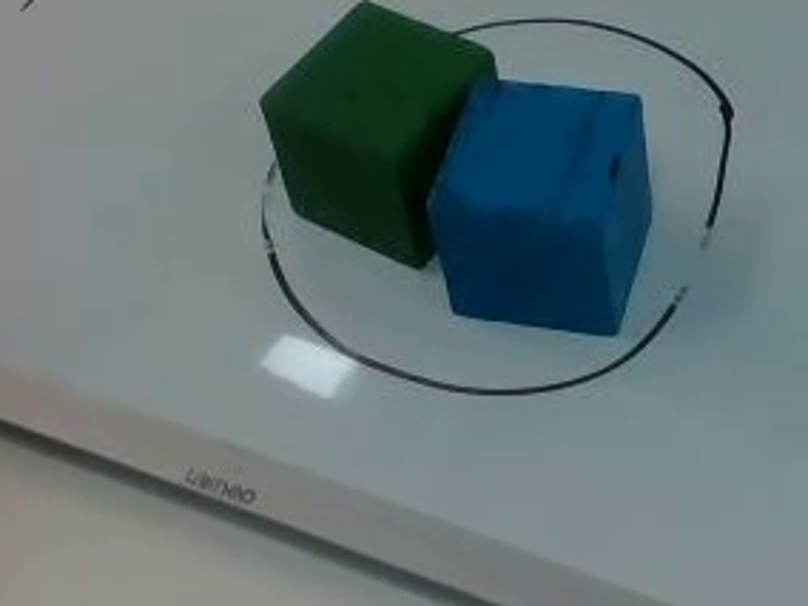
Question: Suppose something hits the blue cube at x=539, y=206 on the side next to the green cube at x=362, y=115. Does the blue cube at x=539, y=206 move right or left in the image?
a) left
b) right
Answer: b)

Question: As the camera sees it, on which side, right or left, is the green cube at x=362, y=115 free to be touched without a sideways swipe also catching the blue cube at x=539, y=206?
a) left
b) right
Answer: a)

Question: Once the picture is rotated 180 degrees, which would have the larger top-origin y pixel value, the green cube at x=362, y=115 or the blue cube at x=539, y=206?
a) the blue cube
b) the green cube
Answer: b)

